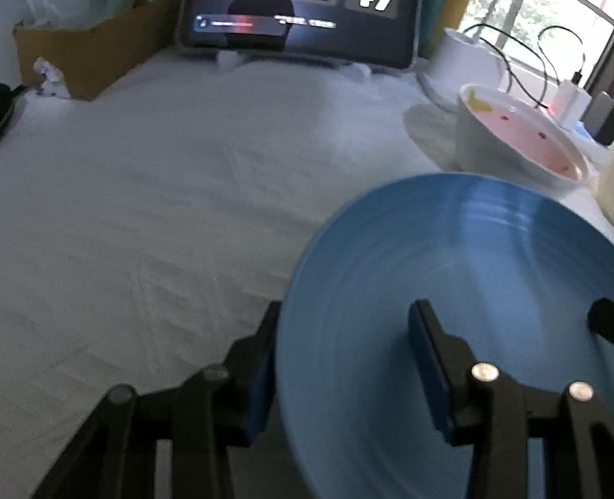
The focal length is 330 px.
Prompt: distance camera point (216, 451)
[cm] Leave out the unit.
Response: 5.9

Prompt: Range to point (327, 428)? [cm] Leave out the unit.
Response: 8.9

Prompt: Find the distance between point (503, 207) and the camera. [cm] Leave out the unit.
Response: 15.9

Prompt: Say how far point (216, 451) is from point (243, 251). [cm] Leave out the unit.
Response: 10.9

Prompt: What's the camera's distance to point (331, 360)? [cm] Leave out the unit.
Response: 10.6

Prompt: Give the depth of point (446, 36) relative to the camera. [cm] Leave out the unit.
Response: 28.1

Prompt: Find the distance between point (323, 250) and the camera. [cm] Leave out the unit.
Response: 11.9

